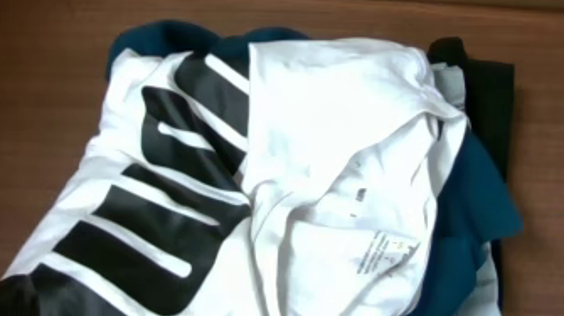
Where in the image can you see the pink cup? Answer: There isn't a pink cup in this view.
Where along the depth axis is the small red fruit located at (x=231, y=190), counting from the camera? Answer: This image doesn't seem to have a small red fruit in it.
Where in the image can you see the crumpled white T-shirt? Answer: (x=308, y=145)
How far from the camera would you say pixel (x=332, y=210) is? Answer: The camera is 11.7 inches from pixel (x=332, y=210).
